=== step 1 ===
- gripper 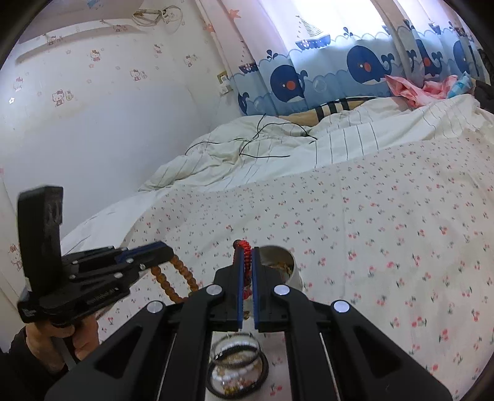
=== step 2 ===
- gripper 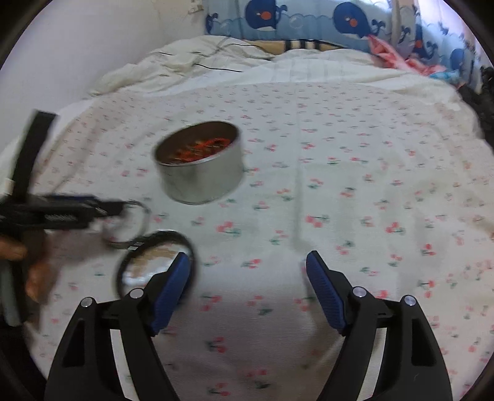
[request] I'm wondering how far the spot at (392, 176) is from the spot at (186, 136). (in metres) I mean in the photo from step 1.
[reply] 1.123
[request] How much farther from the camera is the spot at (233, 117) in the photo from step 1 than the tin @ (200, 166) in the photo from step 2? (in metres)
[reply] 1.001
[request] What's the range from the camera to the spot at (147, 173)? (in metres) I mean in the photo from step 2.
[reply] 0.232
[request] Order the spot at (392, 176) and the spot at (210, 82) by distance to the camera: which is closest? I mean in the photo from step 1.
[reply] spot at (392, 176)
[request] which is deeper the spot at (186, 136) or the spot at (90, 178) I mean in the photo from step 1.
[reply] spot at (186, 136)
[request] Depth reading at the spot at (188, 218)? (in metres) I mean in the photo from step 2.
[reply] 0.178
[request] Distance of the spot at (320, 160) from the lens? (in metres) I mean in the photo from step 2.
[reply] 0.192
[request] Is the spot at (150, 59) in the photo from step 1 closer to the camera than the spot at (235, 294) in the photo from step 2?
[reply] No
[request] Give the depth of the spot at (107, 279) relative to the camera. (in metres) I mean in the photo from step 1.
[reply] 0.108
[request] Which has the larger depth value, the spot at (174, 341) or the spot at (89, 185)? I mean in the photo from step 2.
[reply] spot at (89, 185)
